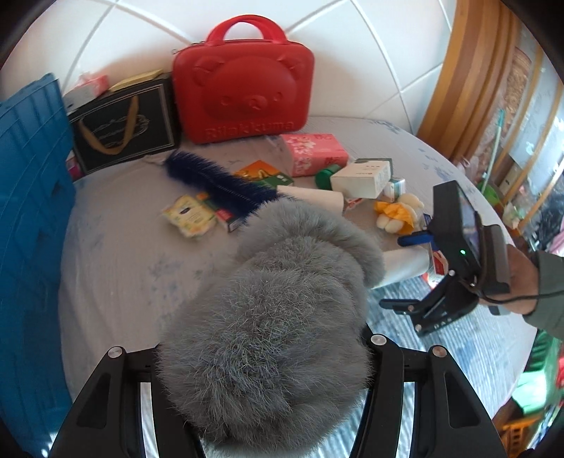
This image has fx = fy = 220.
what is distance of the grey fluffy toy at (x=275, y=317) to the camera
0.058 m

